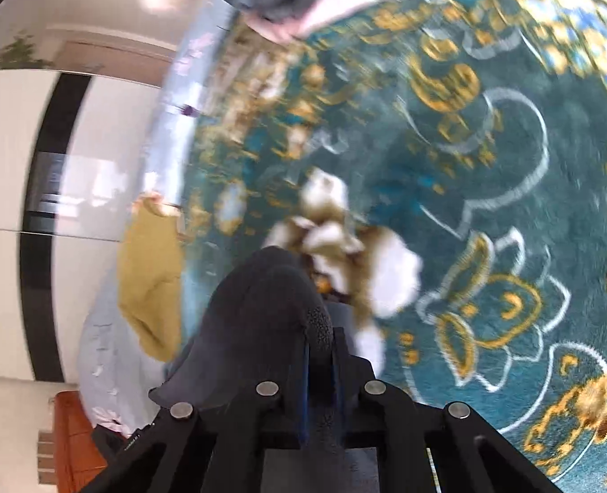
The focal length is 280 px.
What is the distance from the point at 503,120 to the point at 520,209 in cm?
5.1

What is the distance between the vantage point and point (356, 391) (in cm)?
7.7

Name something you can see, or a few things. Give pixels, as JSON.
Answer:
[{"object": "dark fleece garment", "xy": [268, 302]}]

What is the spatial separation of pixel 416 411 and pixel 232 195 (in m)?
0.32

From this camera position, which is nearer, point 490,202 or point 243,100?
point 490,202

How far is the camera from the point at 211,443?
6.1 cm

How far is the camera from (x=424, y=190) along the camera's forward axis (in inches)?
5.69

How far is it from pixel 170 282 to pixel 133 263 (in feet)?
0.35

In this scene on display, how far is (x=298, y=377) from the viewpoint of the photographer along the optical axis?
0.08 m

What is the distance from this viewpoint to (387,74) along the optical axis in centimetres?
16.6

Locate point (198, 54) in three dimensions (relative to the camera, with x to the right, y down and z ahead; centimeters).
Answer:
(-27.7, -50.2, 55.0)

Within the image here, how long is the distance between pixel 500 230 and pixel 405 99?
105 mm

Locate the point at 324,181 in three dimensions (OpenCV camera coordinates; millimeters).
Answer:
(16, -50, 210)

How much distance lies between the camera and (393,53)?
162 millimetres

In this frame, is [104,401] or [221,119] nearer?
[221,119]

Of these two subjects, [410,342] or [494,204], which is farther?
[410,342]

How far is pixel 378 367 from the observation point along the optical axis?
0.512 ft

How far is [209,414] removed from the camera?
0.218 ft
